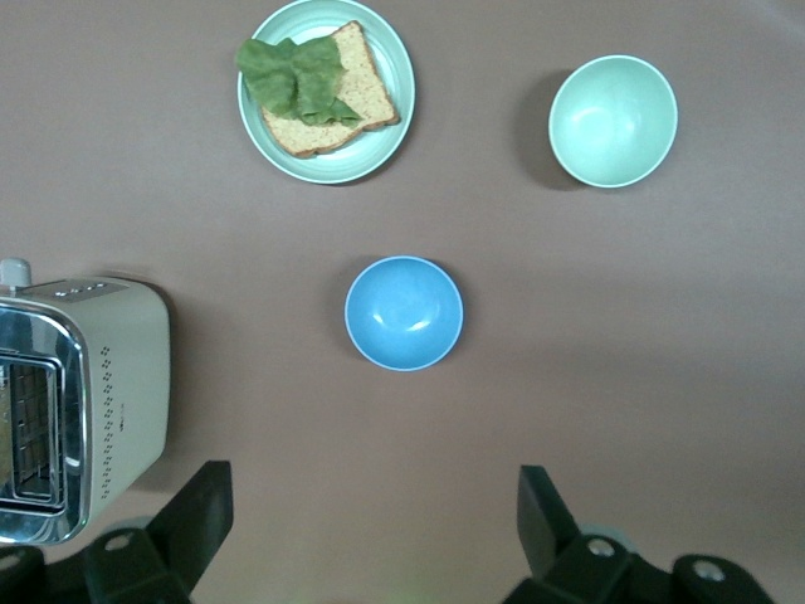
Q: Which way must the blue bowl at pixel x=404, y=308 move to reach the toaster, left or right?
A: Left
Q: do the fingertips undershoot the blue bowl at pixel x=404, y=308 when the gripper goes 7.2 inches forward?
A: Yep
Q: Advancing 5 inches: do the gripper fingertips pass the toaster?
A: Nope
